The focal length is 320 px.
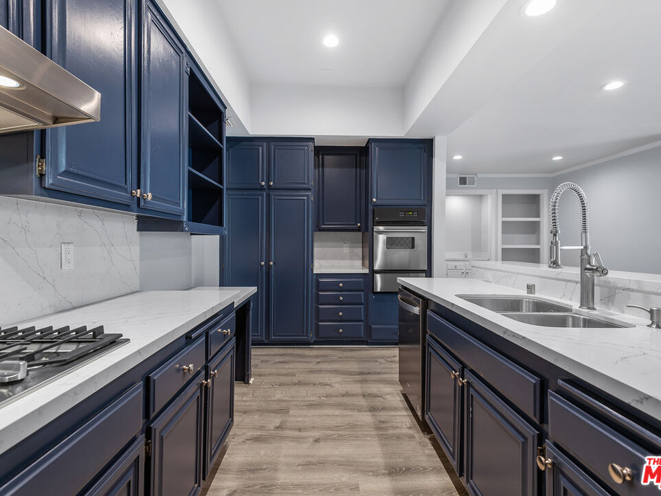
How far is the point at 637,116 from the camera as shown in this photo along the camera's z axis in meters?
3.75

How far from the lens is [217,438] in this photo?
1.56 m

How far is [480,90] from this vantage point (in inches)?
97.0

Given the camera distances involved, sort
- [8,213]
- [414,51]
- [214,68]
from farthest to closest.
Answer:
[414,51], [214,68], [8,213]

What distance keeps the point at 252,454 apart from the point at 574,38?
3.52 m

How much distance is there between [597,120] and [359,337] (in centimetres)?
389

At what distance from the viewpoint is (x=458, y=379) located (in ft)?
4.84

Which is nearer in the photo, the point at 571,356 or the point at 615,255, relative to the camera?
the point at 571,356

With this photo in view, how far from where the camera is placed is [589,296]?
143cm

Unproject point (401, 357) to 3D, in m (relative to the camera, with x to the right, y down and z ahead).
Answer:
(0.55, 0.85, 2.47)

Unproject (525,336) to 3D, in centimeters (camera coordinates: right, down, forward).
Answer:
(61, 28, 100)

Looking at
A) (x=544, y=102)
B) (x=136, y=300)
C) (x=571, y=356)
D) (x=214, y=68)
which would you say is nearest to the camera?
(x=571, y=356)

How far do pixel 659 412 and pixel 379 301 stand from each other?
3.10 meters

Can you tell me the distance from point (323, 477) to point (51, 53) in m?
2.06

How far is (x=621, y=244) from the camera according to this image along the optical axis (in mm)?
5156

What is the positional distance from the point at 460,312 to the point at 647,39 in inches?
104

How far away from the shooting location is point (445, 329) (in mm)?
1645

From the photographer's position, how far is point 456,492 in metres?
1.55

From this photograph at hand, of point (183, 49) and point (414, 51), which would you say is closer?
point (183, 49)

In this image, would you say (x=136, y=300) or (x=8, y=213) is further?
(x=136, y=300)

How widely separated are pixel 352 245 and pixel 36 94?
3601 millimetres

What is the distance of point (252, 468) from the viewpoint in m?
1.69

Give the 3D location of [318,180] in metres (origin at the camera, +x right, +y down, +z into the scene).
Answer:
(-0.15, -0.82, 3.88)
